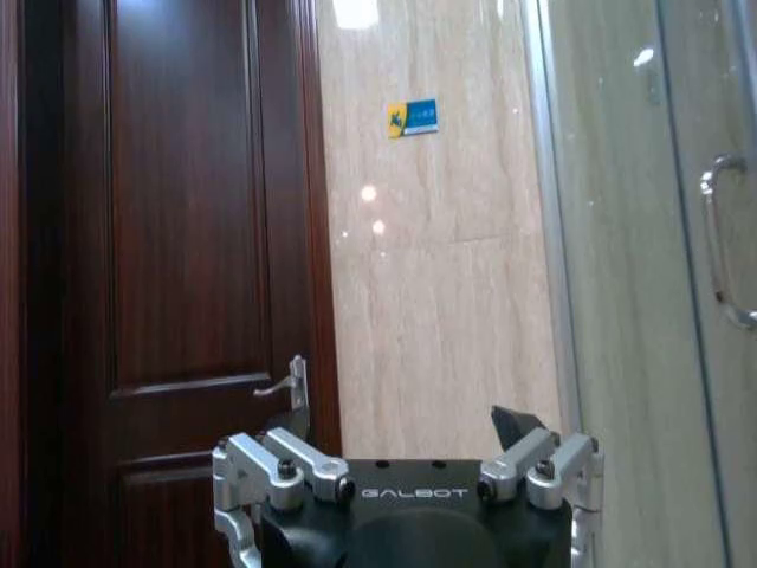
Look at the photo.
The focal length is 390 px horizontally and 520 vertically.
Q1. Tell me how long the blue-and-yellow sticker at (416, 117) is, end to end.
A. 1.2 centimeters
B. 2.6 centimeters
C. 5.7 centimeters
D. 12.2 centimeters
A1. D

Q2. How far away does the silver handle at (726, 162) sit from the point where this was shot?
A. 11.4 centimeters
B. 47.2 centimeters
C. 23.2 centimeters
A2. B

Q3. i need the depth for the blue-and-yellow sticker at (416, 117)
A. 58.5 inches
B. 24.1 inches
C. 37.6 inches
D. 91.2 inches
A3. C

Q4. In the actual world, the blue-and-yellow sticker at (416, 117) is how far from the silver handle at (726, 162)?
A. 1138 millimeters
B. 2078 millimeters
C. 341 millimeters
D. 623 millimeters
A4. D

